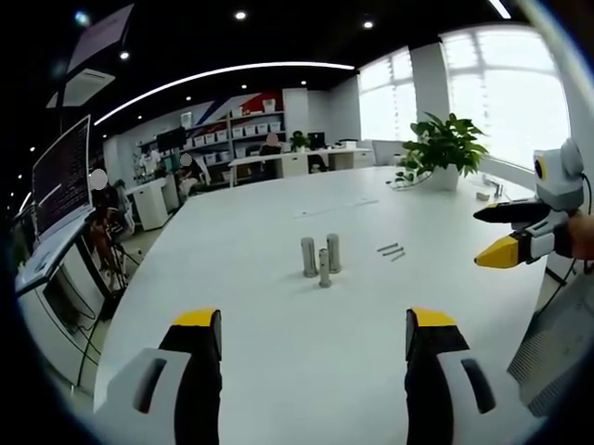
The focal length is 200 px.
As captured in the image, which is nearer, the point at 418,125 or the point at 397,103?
the point at 418,125

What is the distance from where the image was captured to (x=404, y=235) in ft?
1.346

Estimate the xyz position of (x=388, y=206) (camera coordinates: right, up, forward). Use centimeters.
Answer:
(25.1, 6.2, 58.5)

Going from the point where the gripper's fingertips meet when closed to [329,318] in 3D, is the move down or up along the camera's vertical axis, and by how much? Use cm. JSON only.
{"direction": "down", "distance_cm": 6.3}

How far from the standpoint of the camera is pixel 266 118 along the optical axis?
15.790ft

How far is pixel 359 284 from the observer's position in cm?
29.1

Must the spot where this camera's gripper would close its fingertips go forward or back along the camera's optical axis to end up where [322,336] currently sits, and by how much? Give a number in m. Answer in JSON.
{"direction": "forward", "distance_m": 0.094}

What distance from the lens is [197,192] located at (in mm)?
3902

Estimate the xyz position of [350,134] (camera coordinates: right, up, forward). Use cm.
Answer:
(108.8, 238.7, 469.7)

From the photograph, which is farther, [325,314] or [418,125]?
[418,125]

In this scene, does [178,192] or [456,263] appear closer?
[456,263]

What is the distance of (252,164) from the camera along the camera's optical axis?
4.642 metres

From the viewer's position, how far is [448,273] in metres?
0.276

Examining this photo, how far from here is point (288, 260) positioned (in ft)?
1.199

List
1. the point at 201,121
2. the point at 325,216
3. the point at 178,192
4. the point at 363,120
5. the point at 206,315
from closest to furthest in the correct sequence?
the point at 206,315 → the point at 325,216 → the point at 178,192 → the point at 363,120 → the point at 201,121

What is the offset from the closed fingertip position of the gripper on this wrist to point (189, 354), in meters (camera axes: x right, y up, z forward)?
(-0.052, 0.006, -0.060)

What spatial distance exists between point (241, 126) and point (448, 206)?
5401 mm

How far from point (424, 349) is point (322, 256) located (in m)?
0.211

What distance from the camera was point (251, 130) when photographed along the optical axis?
475.5 cm

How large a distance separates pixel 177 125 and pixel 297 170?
13.408 feet

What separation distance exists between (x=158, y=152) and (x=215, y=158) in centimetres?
196.4

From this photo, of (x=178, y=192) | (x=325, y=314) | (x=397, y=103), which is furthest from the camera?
(x=178, y=192)

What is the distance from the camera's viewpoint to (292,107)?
4935 mm

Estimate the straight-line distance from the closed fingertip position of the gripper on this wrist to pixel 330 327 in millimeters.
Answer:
129

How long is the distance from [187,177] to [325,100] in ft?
14.790

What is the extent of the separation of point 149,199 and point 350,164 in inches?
141.92

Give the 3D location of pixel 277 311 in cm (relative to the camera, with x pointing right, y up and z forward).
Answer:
(-4.3, -11.9, 25.2)
